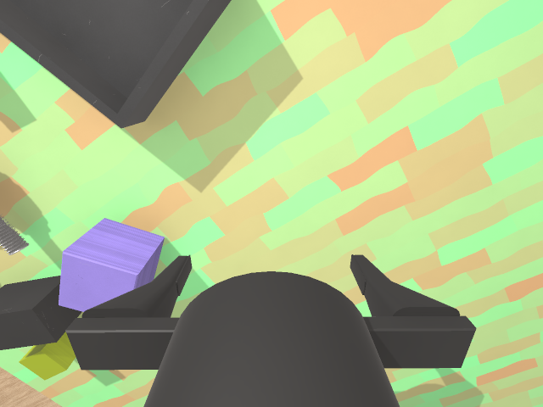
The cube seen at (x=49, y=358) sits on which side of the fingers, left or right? Going by the photo, left.
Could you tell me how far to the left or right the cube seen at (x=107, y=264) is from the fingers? Should be 4.7 inches left.
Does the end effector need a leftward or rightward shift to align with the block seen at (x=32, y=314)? Left.
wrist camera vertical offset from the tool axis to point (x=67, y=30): Point (x=67, y=30) is 4.6 inches up.
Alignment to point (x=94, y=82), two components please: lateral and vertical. Just 4.6 inches left and 3.3 inches up.
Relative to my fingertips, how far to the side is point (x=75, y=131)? It comes to 6.0 inches left.
